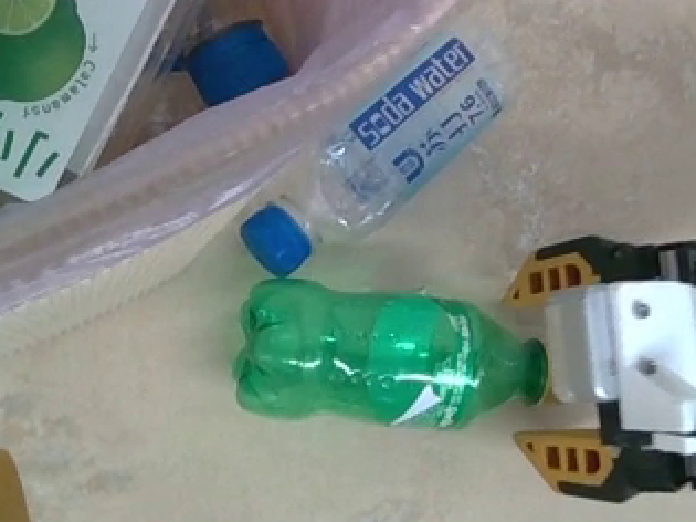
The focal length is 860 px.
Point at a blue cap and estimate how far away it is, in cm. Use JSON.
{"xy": [270, 233], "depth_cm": 39.4}
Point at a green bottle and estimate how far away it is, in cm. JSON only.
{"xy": [383, 359], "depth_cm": 37.7}
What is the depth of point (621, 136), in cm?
51.8
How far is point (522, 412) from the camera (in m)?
0.447
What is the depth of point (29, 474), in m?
0.371
